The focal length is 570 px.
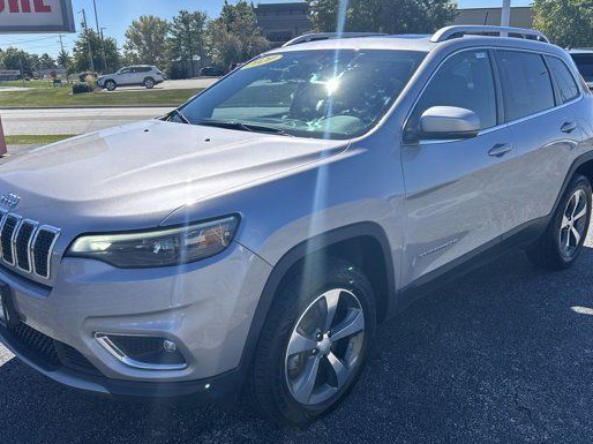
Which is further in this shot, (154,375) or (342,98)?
(342,98)

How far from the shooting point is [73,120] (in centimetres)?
2060

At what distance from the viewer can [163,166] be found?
2572mm

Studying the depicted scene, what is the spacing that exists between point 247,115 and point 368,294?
53.0 inches

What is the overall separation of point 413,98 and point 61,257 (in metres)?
1.94

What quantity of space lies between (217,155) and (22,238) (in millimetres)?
925

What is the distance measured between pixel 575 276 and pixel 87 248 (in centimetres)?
398

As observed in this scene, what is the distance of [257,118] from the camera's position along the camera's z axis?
3.36 metres

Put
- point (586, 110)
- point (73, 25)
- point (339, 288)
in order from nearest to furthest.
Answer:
point (339, 288), point (586, 110), point (73, 25)

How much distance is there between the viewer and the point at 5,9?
9.92 m

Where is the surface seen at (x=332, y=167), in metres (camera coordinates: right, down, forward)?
(0.16, -0.24, 2.59)

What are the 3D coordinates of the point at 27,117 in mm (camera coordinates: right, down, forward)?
(-11007, -4287, 23056)

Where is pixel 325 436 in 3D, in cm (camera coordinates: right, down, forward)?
(14, 102, 270)

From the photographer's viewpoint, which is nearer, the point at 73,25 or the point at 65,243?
the point at 65,243

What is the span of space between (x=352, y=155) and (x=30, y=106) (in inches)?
1226

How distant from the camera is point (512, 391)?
3071 mm

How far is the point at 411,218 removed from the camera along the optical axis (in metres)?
2.94

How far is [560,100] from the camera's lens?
4412mm

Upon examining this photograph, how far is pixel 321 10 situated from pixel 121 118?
23.2 metres

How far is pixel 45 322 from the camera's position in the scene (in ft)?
7.42

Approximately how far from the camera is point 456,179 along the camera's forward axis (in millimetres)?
3212

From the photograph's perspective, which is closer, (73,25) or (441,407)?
(441,407)

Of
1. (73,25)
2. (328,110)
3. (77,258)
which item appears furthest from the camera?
(73,25)
